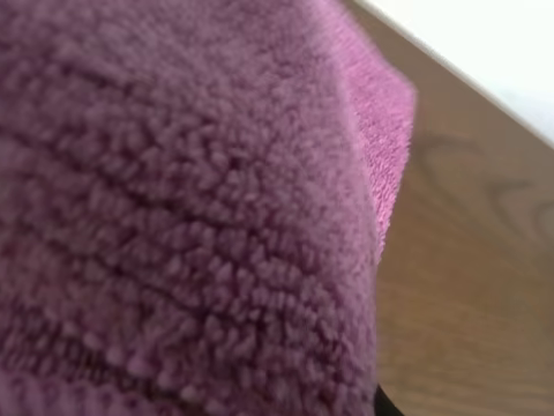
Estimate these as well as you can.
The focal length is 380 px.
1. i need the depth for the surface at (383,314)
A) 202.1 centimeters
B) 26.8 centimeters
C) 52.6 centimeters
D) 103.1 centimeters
B) 26.8 centimeters
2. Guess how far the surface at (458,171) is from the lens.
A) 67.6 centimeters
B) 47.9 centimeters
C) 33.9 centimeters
C) 33.9 centimeters
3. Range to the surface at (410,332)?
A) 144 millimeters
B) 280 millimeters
B) 280 millimeters
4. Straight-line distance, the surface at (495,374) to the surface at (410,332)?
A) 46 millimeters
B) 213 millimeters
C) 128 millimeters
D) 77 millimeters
C) 128 millimeters
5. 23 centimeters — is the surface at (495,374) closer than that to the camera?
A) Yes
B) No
B) No
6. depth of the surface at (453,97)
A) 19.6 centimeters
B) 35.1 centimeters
B) 35.1 centimeters
